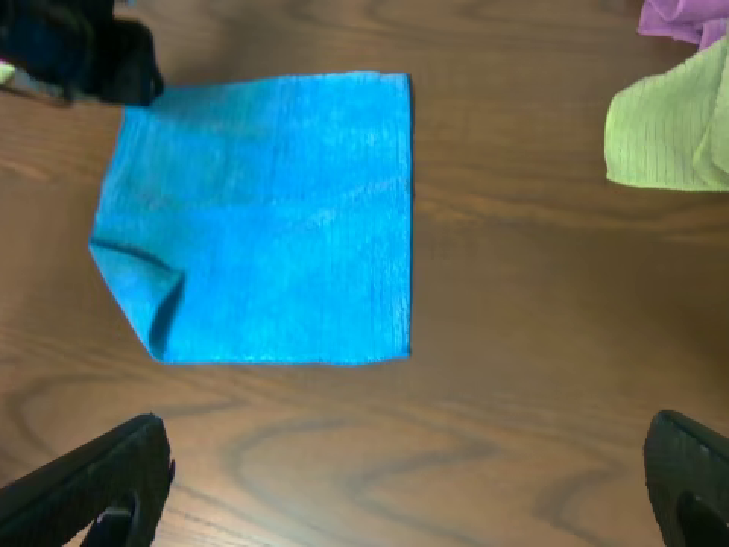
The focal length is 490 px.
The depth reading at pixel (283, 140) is 48.8 cm.
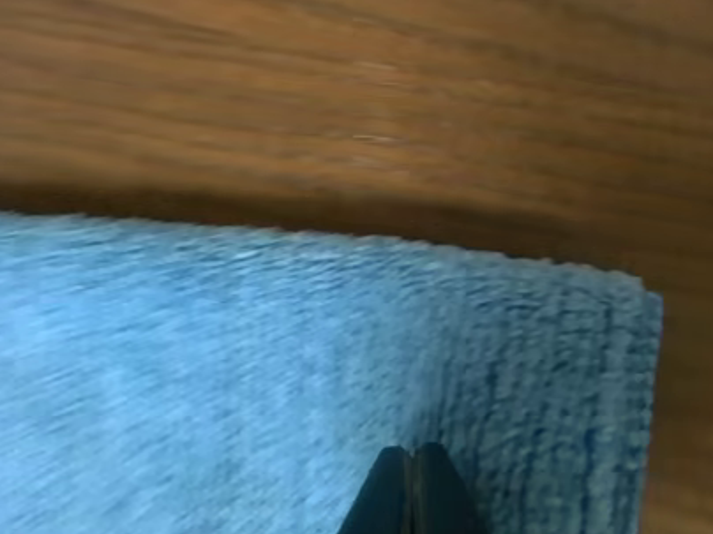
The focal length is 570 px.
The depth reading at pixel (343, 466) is 11.8 cm.
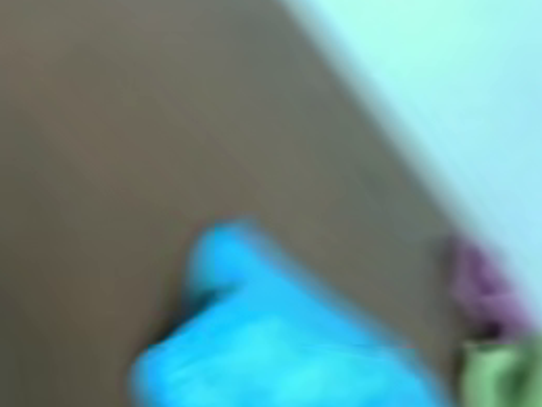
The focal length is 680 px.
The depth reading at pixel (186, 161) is 39.8 cm.
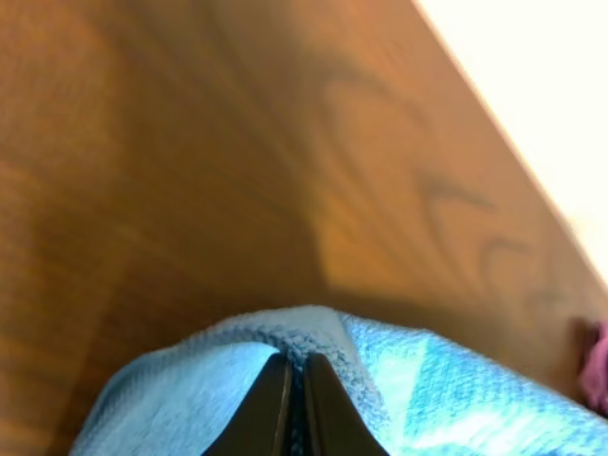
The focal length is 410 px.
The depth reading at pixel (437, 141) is 27.8 cm.
